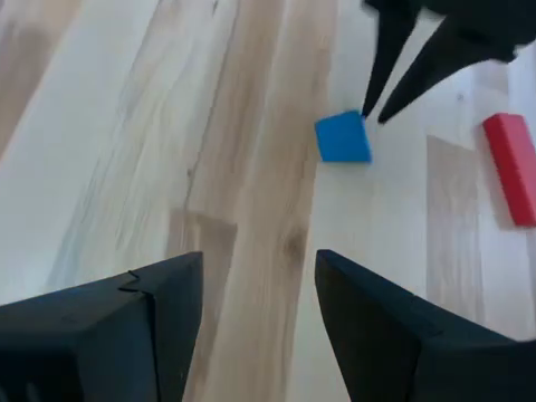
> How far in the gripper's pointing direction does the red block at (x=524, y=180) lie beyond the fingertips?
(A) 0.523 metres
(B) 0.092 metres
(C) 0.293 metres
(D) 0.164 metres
D
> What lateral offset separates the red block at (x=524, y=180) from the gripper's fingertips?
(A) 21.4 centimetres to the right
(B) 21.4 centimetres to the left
A
